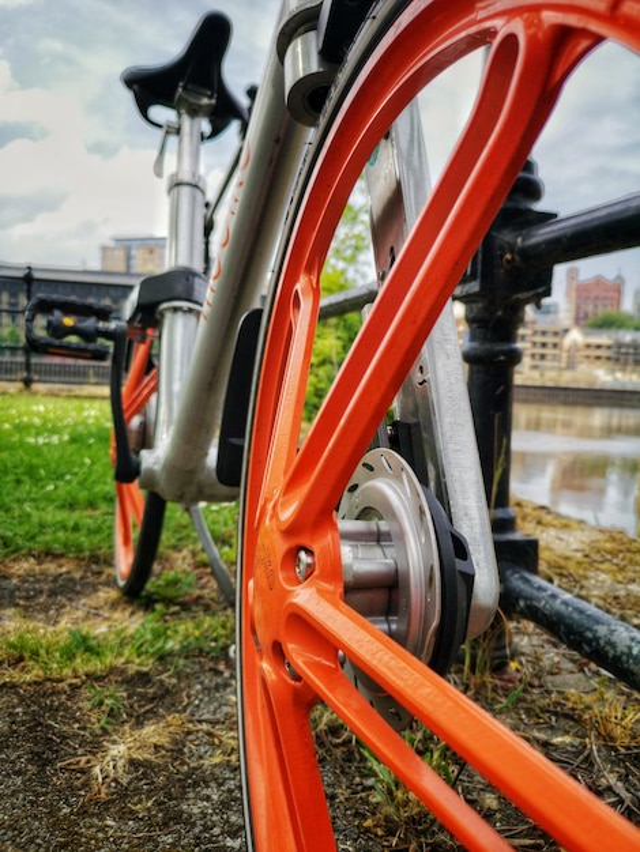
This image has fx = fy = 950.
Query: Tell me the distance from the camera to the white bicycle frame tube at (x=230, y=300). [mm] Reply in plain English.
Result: From where the picture was taken, the white bicycle frame tube at (x=230, y=300) is about 969 millimeters away.
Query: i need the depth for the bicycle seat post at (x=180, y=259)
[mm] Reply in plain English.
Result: From the lens, the bicycle seat post at (x=180, y=259) is about 1202 millimeters away.
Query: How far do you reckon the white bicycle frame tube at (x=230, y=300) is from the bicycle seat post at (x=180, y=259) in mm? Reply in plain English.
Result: The straight-line distance between the white bicycle frame tube at (x=230, y=300) and the bicycle seat post at (x=180, y=259) is 261 millimeters.
